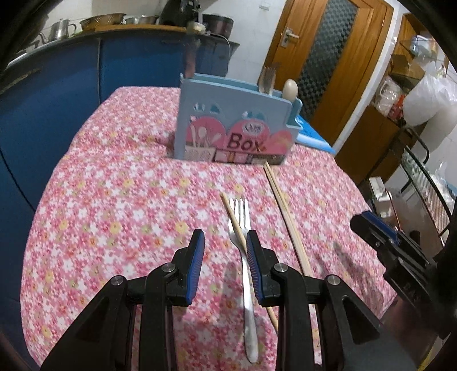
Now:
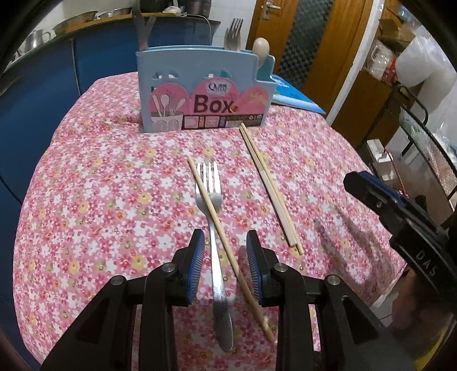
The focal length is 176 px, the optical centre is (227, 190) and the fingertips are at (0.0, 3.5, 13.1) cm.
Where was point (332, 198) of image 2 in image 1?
[338, 236]
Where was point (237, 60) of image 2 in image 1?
[273, 106]
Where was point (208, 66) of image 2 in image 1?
[247, 106]
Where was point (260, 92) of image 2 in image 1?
[287, 135]
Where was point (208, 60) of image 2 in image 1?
[248, 102]
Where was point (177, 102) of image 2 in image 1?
[213, 135]
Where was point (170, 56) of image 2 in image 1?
[214, 91]
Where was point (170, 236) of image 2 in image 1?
[208, 266]
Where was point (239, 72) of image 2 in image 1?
[273, 116]
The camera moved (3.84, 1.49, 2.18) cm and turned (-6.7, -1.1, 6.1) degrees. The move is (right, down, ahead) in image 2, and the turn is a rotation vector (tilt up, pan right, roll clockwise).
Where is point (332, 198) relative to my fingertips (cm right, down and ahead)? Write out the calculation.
In image 1: (338, 236)
Lens distortion: too large to triangulate
Depth by eye ≈ 19.3 cm
Right of the camera ≈ 13.1 cm
Down from the camera ≈ 1.0 cm
Offset = (right, down, depth) − fingertips = (13.1, 1.0, 19.3) − (0.0, 3.5, 13.1) = (13.1, -2.5, 6.2) cm
Between the fingers? no
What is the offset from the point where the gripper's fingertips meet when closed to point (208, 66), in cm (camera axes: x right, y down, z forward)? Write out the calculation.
In image 1: (247, 106)
Lens distortion: too large to triangulate
Depth by eye ≈ 16.3 cm
Right of the camera ≈ -2.2 cm
Down from the camera ≈ -14.2 cm
Offset = (right, down, depth) − fingertips = (-2.2, -14.2, 16.3) − (0.0, 3.5, 13.1) = (-2.2, -17.7, 3.2) cm
Between the fingers? no
